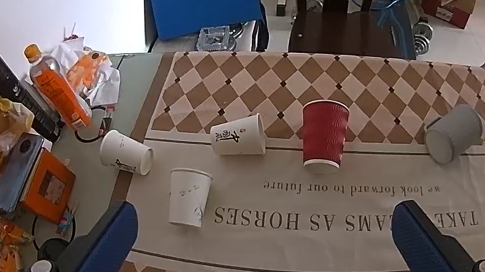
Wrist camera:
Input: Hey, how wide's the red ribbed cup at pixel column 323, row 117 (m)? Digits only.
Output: 0.073
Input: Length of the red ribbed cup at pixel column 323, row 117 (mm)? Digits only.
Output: 133
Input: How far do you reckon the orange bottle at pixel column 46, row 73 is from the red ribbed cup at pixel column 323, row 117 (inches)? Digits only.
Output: 20.5
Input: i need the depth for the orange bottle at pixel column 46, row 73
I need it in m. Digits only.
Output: 0.482
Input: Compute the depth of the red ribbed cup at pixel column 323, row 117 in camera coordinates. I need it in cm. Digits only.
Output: 52.0
